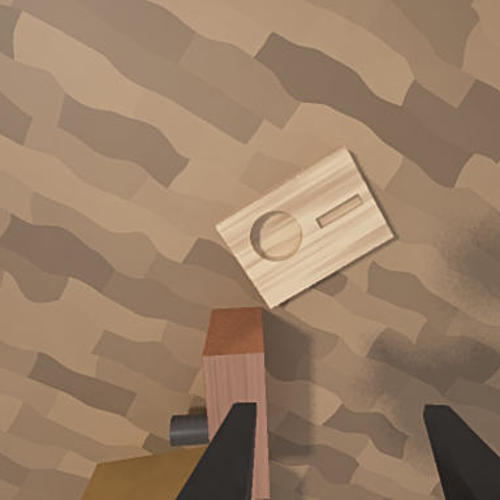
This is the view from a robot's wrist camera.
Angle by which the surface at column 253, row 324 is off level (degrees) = 90
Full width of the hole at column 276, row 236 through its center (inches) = 1.1
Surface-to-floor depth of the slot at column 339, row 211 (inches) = 0.2
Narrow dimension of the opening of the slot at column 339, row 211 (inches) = 0.3
